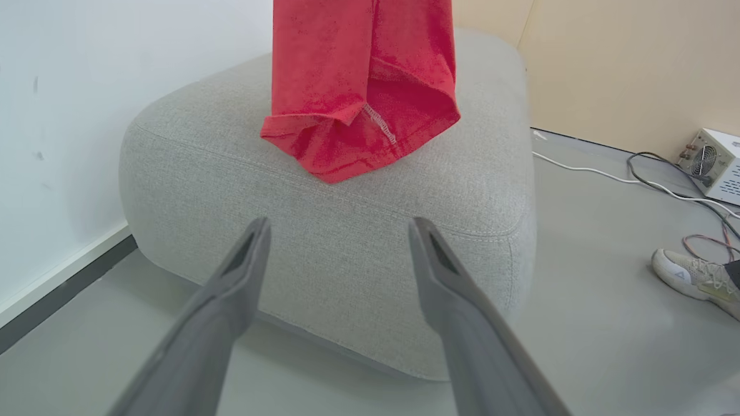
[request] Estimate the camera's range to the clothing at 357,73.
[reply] 345 mm
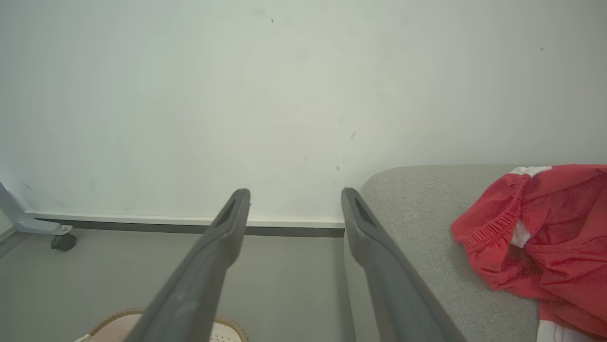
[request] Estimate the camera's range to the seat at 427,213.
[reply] 326 mm
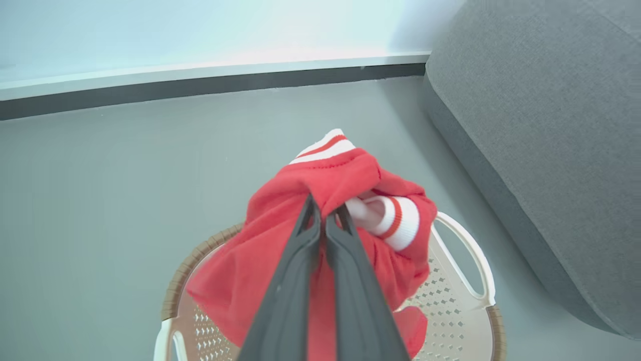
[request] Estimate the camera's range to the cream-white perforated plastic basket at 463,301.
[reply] 266 mm
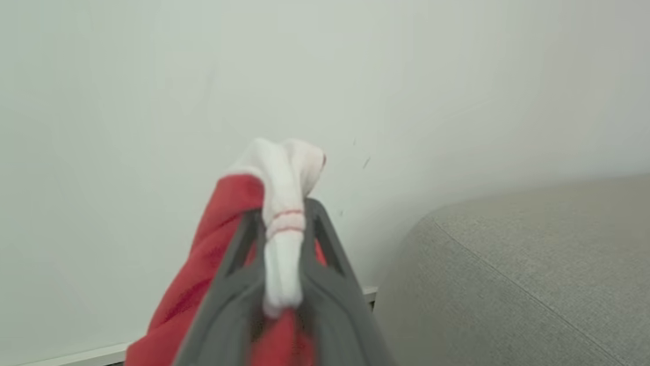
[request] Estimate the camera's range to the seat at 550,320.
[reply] 470 mm
